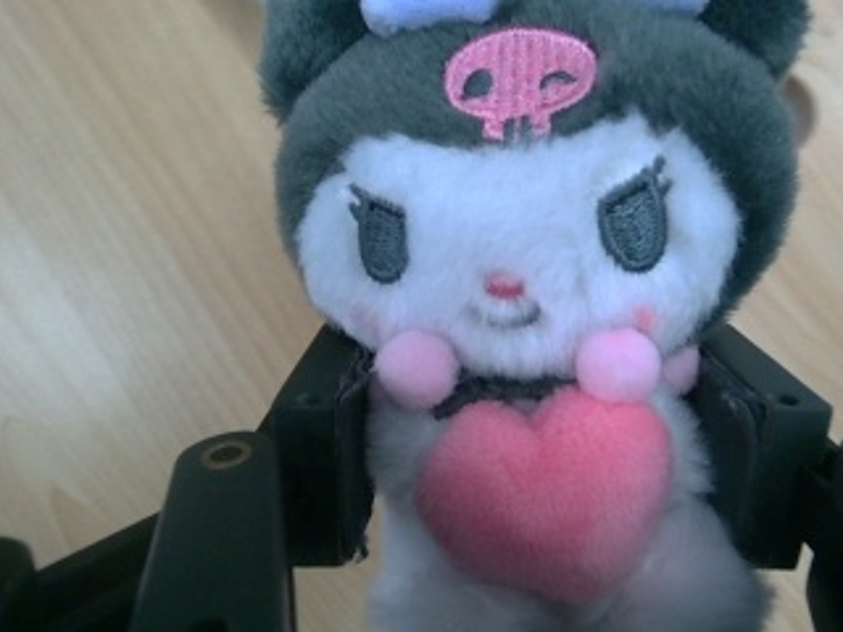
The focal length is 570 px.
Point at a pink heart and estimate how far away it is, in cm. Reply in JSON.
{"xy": [543, 488], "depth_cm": 6.7}
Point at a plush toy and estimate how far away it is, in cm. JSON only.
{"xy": [536, 161], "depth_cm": 6.8}
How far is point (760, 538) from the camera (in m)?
0.074
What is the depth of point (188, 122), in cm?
29.5
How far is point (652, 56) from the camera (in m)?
0.065
